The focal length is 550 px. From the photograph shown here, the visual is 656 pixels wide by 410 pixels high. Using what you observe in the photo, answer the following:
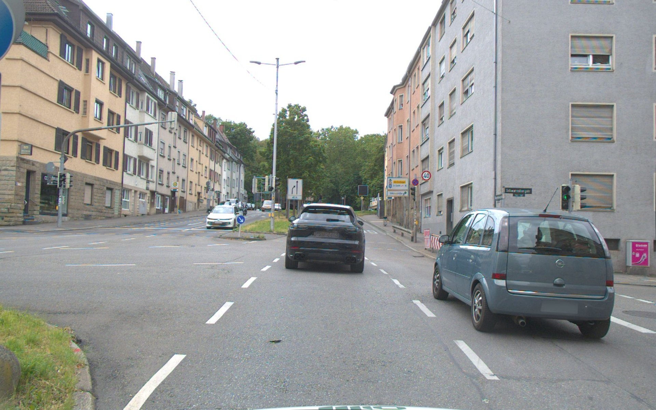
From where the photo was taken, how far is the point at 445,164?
32815mm

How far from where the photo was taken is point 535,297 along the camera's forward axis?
253 inches

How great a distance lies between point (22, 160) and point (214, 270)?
25.4 meters

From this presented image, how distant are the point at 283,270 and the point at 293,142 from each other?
34.7m

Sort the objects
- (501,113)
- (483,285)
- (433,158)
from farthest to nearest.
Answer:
(433,158) → (501,113) → (483,285)

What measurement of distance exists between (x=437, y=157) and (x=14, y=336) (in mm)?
31737

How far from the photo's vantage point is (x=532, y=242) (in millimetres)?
6751

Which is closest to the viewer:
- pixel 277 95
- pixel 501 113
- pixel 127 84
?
pixel 501 113

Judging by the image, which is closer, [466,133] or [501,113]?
[501,113]

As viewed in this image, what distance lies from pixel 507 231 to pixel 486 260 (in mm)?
581

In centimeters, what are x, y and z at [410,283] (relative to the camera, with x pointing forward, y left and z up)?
(1206, -168, -171)

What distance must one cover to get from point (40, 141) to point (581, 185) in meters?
30.9

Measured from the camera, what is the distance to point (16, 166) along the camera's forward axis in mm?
31859

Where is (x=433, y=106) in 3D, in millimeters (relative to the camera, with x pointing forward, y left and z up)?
(36542, -6640, 6040)

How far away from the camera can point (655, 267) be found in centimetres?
2191

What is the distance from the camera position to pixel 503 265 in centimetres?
660

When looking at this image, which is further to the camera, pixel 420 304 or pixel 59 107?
pixel 59 107

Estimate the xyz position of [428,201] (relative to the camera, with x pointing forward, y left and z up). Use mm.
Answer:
(38321, -6645, 50)

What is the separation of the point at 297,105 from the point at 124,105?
15135 millimetres

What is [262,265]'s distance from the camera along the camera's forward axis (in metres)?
14.4

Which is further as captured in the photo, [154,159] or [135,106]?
[154,159]

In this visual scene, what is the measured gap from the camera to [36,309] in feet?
23.6

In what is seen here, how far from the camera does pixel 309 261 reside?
13.1m
